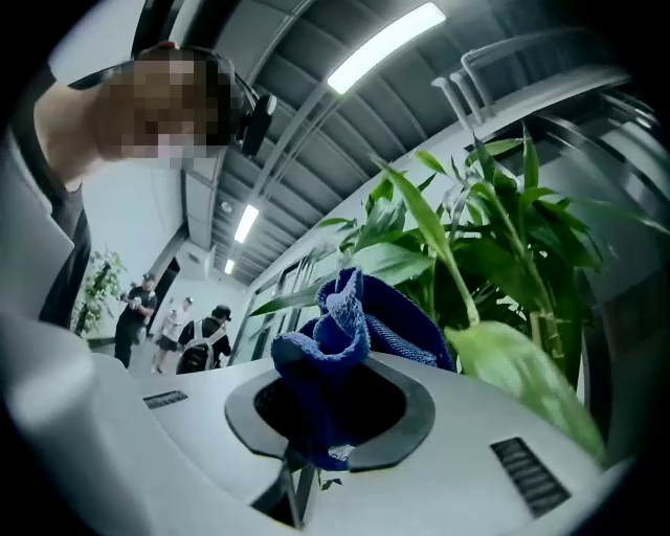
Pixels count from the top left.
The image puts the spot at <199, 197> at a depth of 2.4 m.
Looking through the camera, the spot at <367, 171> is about 2.1 m away.
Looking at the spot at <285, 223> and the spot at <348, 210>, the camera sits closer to the spot at <348, 210>.
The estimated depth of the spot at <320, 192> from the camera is 2.6 m.
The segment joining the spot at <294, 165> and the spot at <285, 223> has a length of 1.4 m.
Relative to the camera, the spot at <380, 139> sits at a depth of 1.7 m.
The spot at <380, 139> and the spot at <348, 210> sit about 1.1 m from each other.
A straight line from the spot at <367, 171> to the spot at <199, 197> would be 3.2 m long.
